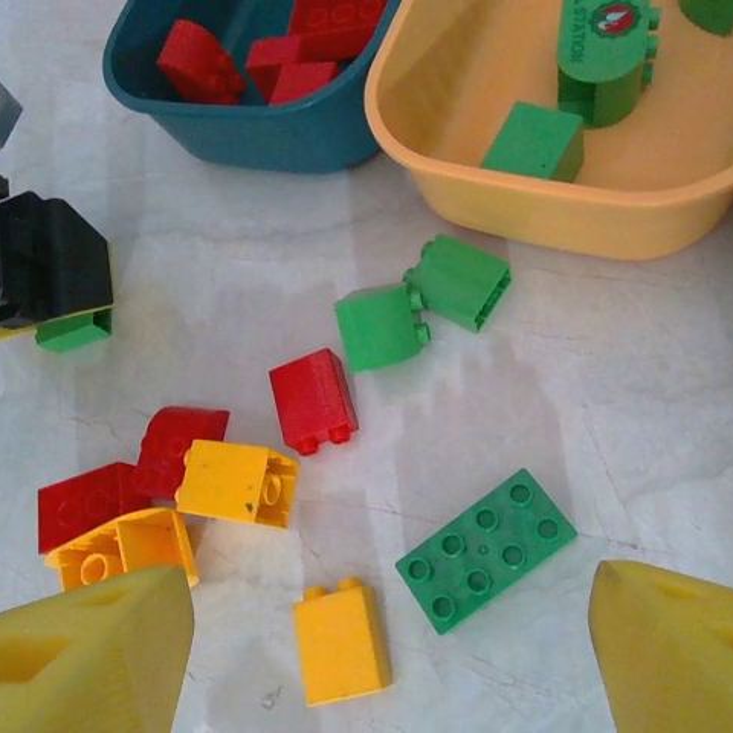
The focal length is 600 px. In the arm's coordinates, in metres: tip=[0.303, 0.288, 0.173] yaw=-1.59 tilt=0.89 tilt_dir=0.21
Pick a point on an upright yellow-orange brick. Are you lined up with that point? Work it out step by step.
Upright yellow-orange brick: at (341, 642)
Where the gripper would land if lowered vertically: (496, 608)
Gap right in the picture ≈ -0.060 m
Gap up in the picture ≈ -0.012 m
Picture right, in the arm's axes = (cos(yaw), sin(yaw)) = (cos(-1.59), sin(-1.59)) = (-0.019, -1.000)
Picture up, in the arm's axes = (-sin(yaw), cos(yaw)) = (1.000, -0.019)
Move = gap right × picture right + gap up × picture up = -0.060 × (-0.019, -1.000) + (-0.012) × (1.000, -0.019) = (-0.011, 0.060) m
Goal = tip + move = (0.303, 0.288) + (-0.011, 0.060) = (0.292, 0.348) m
Length of the move = √((-0.011)² + 0.060²) = 0.061 m
Lined up (within 0.02 m)? 0.061 ≥ 0.02, so no
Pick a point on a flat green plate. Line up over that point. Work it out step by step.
Flat green plate: at (486, 545)
Where the gripper would land if lowered vertically: (496, 608)
Gap right in the picture ≈ 0.000 m
Gap up in the picture ≈ 0.021 m
Picture right, in the arm's axes = (cos(yaw), sin(yaw)) = (cos(-1.59), sin(-1.59)) = (-0.019, -1.000)
Picture up, in the arm's axes = (-sin(yaw), cos(yaw)) = (1.000, -0.019)
Move = gap right × picture right + gap up × picture up = 0.000 × (-0.019, -1.000) + 0.021 × (1.000, -0.019) = (0.021, 0.000) m
Goal = tip + move = (0.303, 0.288) + (0.021, 0.000) = (0.324, 0.288) m
Length of the move = √(0.021² + 0.000²) = 0.021 m
Already lined up (within 0.02 m)? 0.021 ≥ 0.02, so no
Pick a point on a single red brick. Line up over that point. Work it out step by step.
Single red brick: at (312, 399)
Where the gripper would land if lowered vertically: (496, 608)
Gap right in the picture ≈ -0.074 m
Gap up in the picture ≈ 0.089 m
Picture right, in the arm's axes = (cos(yaw), sin(yaw)) = (cos(-1.59), sin(-1.59)) = (-0.019, -1.000)
Picture up, in the arm's axes = (-sin(yaw), cos(yaw)) = (1.000, -0.019)
Move = gap right × picture right + gap up × picture up = -0.074 × (-0.019, -1.000) + 0.089 × (1.000, -0.019) = (0.090, 0.072) m
Goal = tip + move = (0.303, 0.288) + (0.090, 0.072) = (0.393, 0.360) m
Length of the move = √(0.090² + 0.072²) = 0.115 m
Already lined up (within 0.02 m)? 0.115 ≥ 0.02, so no
